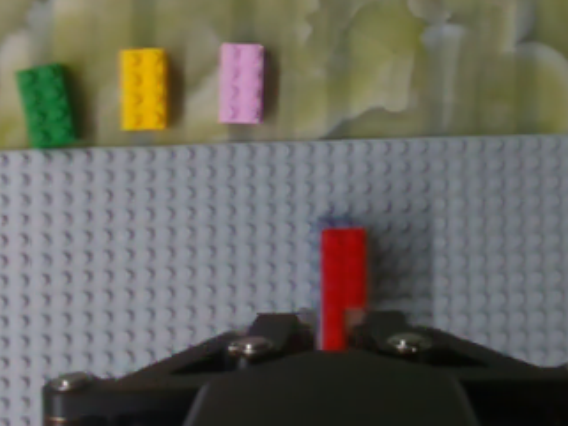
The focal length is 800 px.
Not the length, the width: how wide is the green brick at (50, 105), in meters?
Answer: Approximately 0.019 meters.
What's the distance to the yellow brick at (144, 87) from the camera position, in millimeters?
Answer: Depth: 313 millimeters.
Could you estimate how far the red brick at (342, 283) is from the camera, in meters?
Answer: Maybe 0.287 meters.
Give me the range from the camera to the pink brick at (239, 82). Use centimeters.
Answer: Around 31.7 centimeters.
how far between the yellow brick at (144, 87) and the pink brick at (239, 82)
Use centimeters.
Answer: Best guess: 3.7 centimeters.
